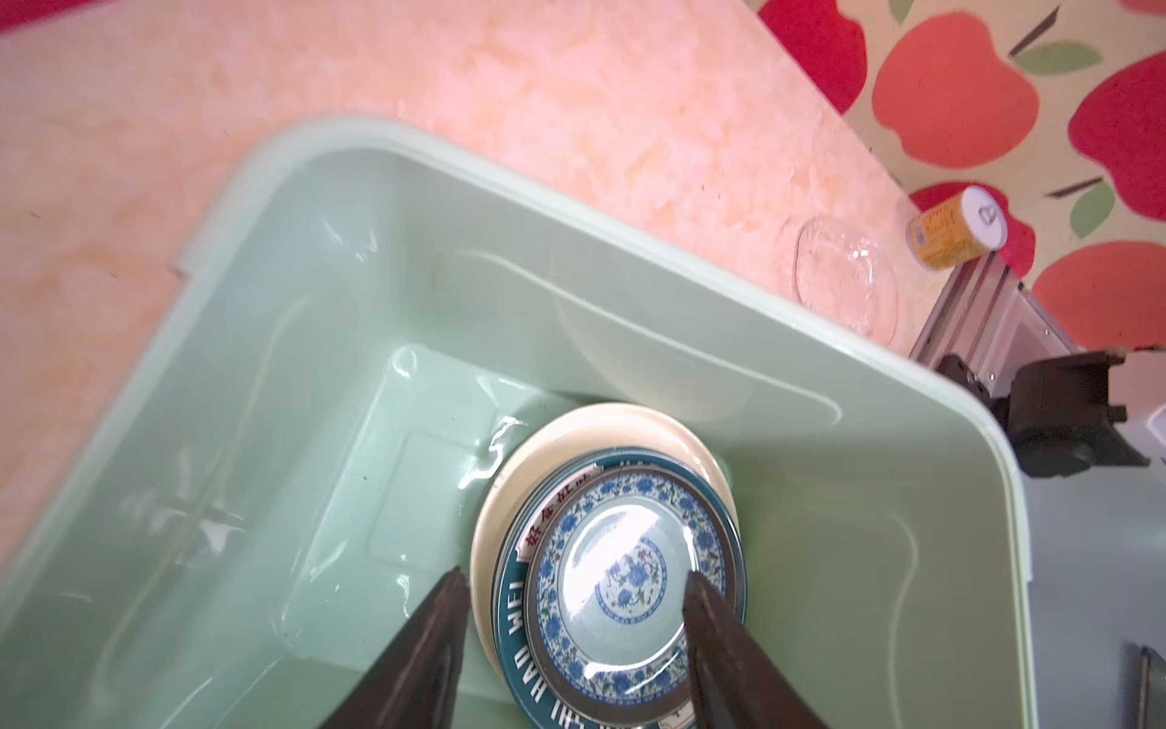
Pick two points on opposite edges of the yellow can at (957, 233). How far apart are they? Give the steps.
Actual size ≈ 7.3 cm
Edges: (940, 203), (972, 259)
Size in pixels = √((972 − 940)² + (259 − 203)²) = 64 px
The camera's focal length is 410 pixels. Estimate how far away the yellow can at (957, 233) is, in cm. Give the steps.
Distance from the camera = focal length × actual size / size in pixels = 410 × 7.3 / 64 = 46.8 cm
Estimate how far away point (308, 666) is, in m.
0.25
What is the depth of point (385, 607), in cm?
27.0
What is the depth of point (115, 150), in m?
0.29
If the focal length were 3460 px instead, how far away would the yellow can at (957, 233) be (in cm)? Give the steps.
Distance from the camera = focal length × actual size / size in pixels = 3460 × 7.3 / 64 = 394.7 cm
